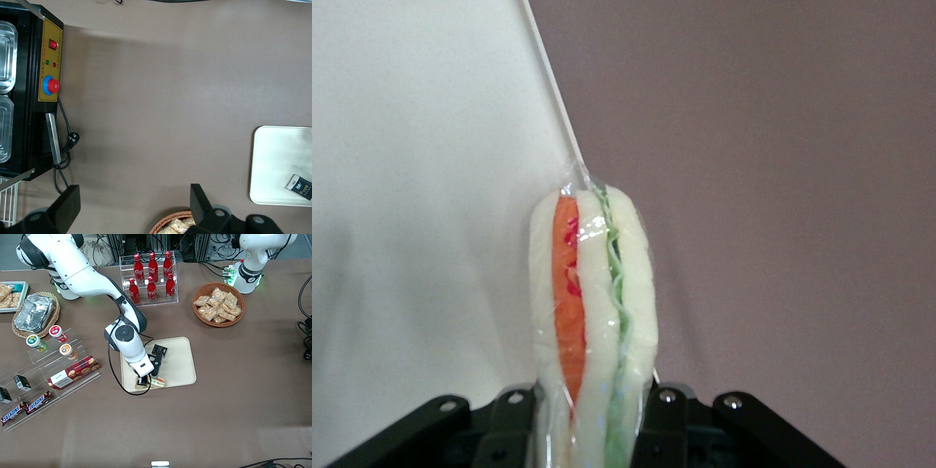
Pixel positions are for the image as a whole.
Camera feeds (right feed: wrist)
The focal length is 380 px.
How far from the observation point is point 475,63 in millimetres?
218

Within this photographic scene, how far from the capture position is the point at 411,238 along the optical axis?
20.4 centimetres

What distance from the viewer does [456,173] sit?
21.1 cm

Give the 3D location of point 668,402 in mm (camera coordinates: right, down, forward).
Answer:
(11, 48, 106)

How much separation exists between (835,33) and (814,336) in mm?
225

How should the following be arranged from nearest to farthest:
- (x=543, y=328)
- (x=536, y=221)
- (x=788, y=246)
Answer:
(x=543, y=328) < (x=536, y=221) < (x=788, y=246)

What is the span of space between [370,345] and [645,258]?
0.16 meters

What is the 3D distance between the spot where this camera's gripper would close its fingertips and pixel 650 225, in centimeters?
10.4

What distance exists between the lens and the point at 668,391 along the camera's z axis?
0.11 meters

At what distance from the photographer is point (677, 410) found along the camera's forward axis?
0.10 metres

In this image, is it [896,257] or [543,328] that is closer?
[543,328]

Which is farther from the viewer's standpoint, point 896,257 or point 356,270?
point 896,257

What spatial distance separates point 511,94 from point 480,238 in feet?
0.29

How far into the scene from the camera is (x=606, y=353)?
4.70 inches

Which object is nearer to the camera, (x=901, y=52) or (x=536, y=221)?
(x=536, y=221)

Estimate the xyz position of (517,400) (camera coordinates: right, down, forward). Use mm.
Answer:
(-32, 48, 109)

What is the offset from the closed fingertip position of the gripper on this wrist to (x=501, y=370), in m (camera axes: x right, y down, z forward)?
(-0.061, 0.023, 0.054)

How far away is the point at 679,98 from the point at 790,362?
19.2 cm

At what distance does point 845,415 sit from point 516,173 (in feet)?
0.89

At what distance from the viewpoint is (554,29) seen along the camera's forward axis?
9.15 inches

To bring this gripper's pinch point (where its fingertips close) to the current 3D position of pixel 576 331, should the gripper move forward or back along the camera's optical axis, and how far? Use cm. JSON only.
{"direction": "back", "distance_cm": 3.3}

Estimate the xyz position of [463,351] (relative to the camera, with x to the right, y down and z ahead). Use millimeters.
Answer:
(-91, 64, 205)

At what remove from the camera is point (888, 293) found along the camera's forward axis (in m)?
0.27

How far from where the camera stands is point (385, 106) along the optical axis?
205mm

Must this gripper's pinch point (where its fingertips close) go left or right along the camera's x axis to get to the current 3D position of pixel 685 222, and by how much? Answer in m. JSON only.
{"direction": "right", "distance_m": 0.047}

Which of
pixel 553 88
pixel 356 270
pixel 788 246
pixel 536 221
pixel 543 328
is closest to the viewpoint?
pixel 543 328

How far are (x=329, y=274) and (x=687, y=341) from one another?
20.4cm
